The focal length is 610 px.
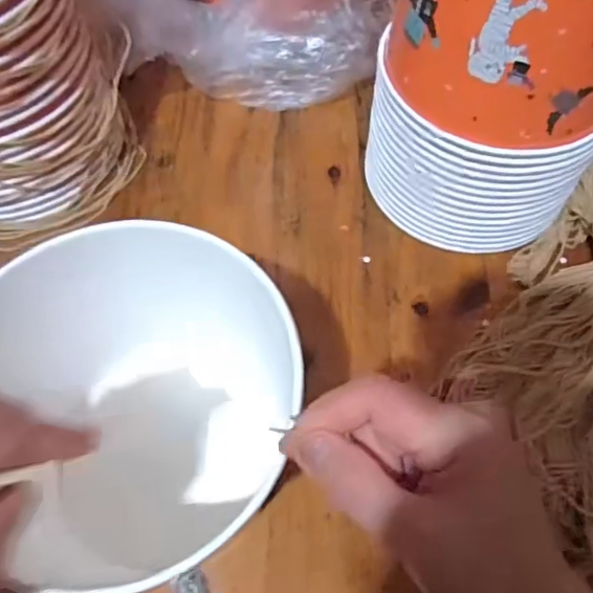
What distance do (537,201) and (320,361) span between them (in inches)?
7.57

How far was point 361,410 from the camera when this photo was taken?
0.750 ft

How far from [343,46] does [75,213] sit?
0.832 ft

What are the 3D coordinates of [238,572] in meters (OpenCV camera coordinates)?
(-0.031, 0.159, 0.370)

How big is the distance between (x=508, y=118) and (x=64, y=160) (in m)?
0.308

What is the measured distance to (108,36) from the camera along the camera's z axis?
1.487ft

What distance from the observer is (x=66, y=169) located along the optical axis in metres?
0.453

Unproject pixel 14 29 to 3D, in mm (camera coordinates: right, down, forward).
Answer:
(-164, -159, 366)

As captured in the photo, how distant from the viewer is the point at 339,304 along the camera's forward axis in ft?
1.456

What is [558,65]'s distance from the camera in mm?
308

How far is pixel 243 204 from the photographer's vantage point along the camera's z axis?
481mm

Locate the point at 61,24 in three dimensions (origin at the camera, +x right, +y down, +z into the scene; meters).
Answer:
(-0.147, -0.175, 0.391)

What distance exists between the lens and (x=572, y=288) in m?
0.410

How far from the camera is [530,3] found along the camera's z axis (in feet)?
0.931

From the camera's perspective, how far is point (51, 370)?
340 millimetres
